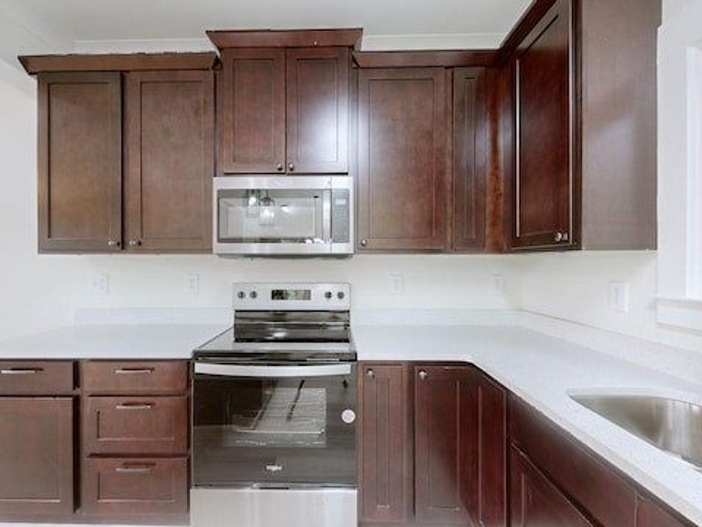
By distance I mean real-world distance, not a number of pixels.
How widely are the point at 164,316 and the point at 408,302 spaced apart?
4.76 feet

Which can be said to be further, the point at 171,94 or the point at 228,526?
the point at 171,94

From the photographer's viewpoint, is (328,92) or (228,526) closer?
(228,526)

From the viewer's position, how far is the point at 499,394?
1528mm

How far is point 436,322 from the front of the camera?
253cm

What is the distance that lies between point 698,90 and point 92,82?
8.39 feet

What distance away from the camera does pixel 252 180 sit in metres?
2.08

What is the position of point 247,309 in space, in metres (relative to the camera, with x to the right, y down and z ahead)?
(-0.59, 0.26, 2.38)

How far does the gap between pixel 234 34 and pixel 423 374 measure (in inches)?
71.7

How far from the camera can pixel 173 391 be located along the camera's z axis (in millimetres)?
1821

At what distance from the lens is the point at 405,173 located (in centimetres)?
217

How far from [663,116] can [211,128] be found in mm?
1887

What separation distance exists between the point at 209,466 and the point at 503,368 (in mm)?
1269

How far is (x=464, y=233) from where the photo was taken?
220 cm

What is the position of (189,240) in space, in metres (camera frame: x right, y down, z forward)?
(-0.83, -0.12, 2.16)

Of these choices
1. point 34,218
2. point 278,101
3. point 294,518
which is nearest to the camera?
point 294,518

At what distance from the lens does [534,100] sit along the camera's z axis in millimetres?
1813

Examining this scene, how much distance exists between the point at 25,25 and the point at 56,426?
204 cm

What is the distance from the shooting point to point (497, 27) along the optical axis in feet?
8.06

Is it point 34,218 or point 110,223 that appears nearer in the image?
point 110,223

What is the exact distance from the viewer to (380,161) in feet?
7.10

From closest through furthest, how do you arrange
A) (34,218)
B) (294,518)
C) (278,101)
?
(294,518)
(278,101)
(34,218)

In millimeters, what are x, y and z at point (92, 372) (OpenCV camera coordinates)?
(-1125, 474, 1802)
